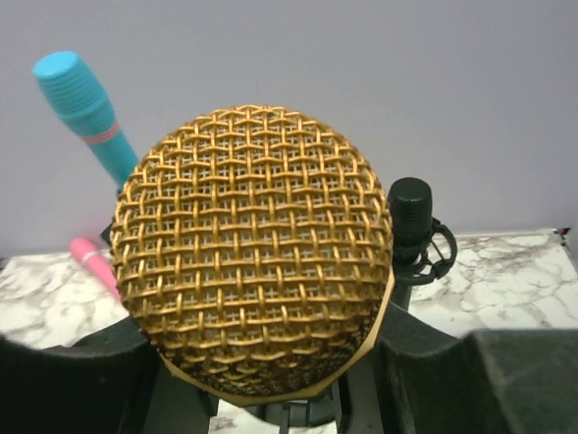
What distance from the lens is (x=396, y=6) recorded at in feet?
1.49

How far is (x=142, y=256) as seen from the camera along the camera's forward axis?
6.2cm

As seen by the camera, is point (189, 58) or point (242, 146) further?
point (189, 58)

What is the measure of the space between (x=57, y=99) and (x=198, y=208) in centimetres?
30.6

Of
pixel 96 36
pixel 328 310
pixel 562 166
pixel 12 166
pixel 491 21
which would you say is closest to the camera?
pixel 328 310

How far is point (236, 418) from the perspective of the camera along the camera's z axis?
7.1 cm

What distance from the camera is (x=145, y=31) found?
48.8 cm

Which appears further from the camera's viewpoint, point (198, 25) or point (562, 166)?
point (562, 166)

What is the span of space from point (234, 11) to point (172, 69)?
12.0 centimetres

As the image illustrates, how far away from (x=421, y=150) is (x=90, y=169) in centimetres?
55.3

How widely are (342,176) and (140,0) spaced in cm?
50.5

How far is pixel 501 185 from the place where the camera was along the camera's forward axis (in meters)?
0.64

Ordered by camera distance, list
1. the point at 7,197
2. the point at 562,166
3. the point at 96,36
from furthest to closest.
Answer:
the point at 7,197
the point at 562,166
the point at 96,36

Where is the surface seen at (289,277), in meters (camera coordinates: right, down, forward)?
(0.000, 0.009, 0.060)

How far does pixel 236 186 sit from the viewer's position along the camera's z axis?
0.06m

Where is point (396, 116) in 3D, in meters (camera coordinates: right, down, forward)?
(0.158, -0.147, 0.560)

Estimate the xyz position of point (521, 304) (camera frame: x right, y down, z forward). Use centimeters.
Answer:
(37.5, 14.2, 61.2)

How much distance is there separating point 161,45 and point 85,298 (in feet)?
1.62

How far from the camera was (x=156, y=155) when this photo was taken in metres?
0.07

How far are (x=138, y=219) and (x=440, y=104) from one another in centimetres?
55.9

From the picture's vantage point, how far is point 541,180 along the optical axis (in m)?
0.63

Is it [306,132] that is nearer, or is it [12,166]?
[306,132]

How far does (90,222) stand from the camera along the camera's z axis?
763 mm
